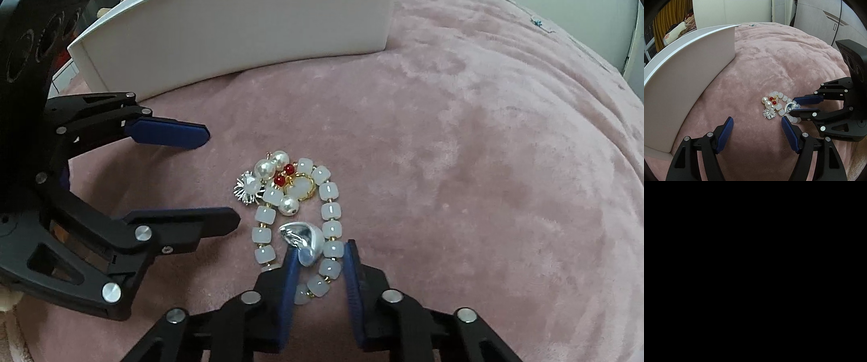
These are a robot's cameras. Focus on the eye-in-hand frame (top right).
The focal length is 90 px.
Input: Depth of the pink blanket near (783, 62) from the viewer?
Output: Roughly 0.202 m
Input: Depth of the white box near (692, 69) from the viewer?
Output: Roughly 0.096 m
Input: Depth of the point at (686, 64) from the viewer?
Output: Roughly 0.078 m
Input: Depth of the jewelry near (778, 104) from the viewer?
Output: Roughly 0.139 m
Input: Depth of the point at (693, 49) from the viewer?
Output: Roughly 0.077 m
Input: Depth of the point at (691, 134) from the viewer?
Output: Roughly 0.096 m
